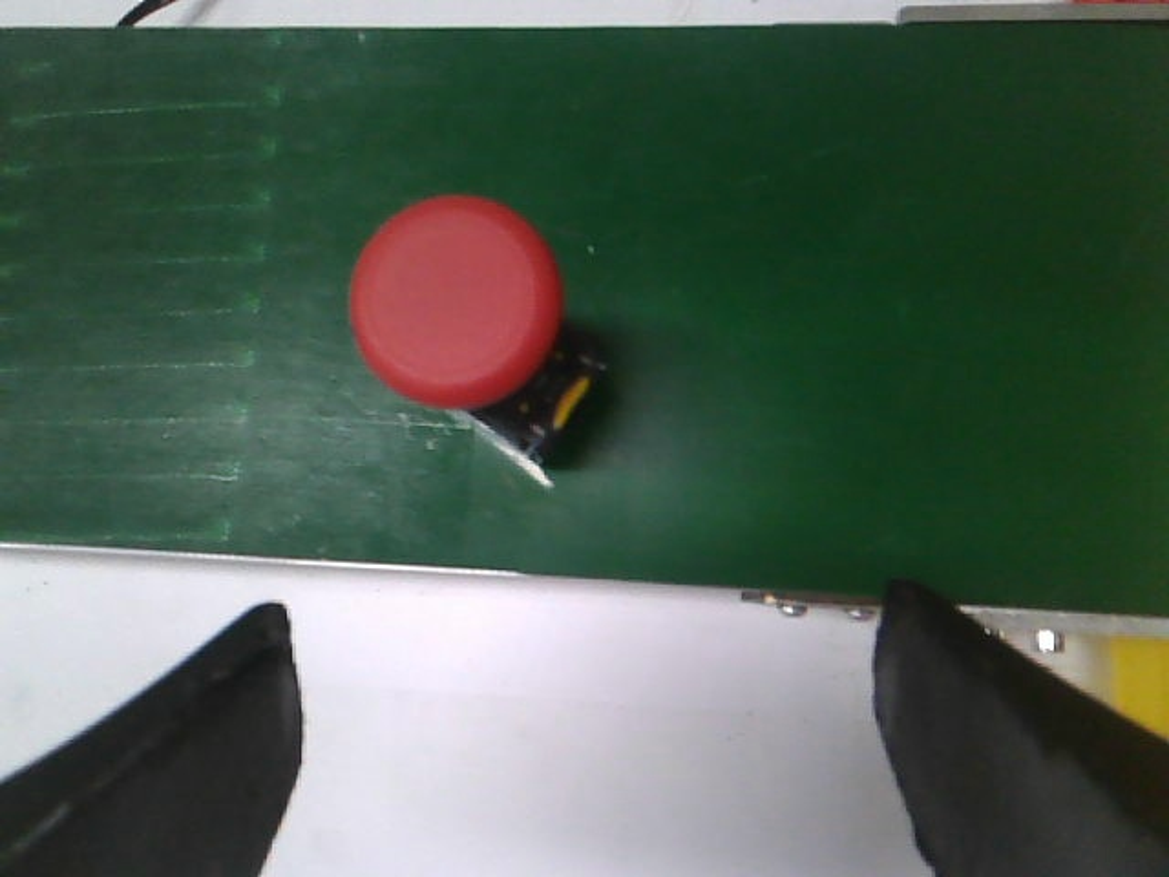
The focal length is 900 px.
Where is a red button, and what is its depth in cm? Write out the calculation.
Position in the image: (457, 300)
Opposite edges: (351, 302), (561, 302)
Size in the image = 561 − 351 = 210 px
True size ≈ 3.8 cm
Depth = focal length × true size / size in the image = 900 × 3.8 / 210 = 16.3 cm
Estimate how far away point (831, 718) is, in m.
0.274
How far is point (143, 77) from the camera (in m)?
0.257
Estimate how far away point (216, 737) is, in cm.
9.0
